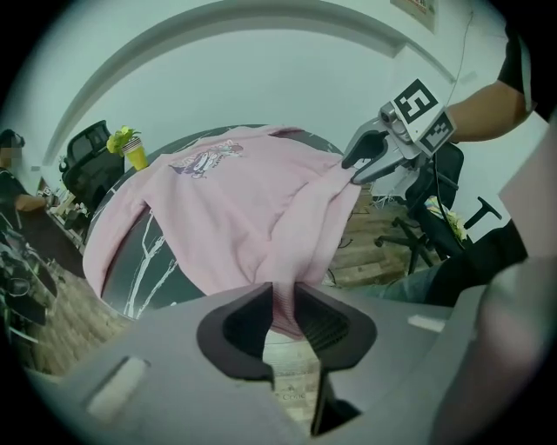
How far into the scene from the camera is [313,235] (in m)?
0.139

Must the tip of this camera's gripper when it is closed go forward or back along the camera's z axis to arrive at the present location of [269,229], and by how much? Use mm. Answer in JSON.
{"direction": "forward", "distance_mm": 41}

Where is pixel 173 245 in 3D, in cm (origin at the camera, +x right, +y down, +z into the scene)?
(-13.2, 3.3, 13.3)

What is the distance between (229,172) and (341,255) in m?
0.943

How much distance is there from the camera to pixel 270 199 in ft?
0.590

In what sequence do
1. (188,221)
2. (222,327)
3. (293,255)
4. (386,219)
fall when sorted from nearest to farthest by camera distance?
1. (222,327)
2. (293,255)
3. (188,221)
4. (386,219)

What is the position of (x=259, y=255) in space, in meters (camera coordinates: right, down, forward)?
(-0.023, 0.041, 0.140)

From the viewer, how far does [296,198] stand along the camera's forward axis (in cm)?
17.6

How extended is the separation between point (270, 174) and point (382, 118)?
208 millimetres

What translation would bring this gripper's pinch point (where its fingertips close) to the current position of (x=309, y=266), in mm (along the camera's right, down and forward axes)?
(21, -4, 19)

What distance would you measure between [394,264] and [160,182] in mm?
1397

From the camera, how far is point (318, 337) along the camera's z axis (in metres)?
0.077

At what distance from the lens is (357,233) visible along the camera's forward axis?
3.350ft

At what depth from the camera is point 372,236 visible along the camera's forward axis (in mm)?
1003

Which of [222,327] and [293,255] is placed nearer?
[222,327]

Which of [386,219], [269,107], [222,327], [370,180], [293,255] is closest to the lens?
[222,327]

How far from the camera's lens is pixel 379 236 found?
3.150ft

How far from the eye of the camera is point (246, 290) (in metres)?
0.091

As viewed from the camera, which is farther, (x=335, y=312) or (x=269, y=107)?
(x=269, y=107)

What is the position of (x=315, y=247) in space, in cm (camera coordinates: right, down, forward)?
(3.7, 3.1, 13.6)

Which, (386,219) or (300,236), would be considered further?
(386,219)

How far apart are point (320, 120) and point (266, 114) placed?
379 millimetres

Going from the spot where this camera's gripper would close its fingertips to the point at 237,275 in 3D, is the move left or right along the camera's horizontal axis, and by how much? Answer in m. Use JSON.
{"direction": "left", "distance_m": 0.052}

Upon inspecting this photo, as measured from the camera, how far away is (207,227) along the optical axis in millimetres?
147

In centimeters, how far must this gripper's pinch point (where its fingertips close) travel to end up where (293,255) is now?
2.5

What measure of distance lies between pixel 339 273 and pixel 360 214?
62.5cm

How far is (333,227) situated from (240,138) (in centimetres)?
39.2
